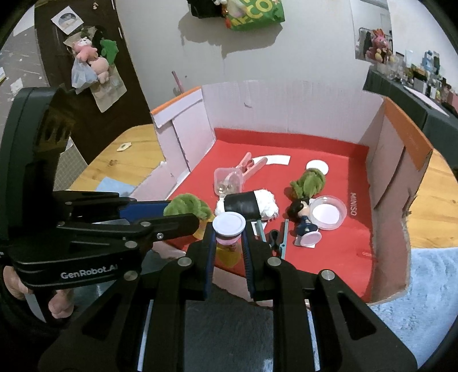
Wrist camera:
1. In 'from the camera, the round lid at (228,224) is on the ___ of the green fuzzy toy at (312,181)', which option is correct, right or left?
left
2. If this photo were mirrored horizontally, which would appear on the left, the round lid or the green fuzzy toy?
the green fuzzy toy
3. Would `dist(the round lid) < dist(the green fuzzy toy)` evaluate to true, with dist measured from the camera?
yes
4. Does the green fuzzy toy miss out on being the less distant of it and the round lid from the lens?
yes
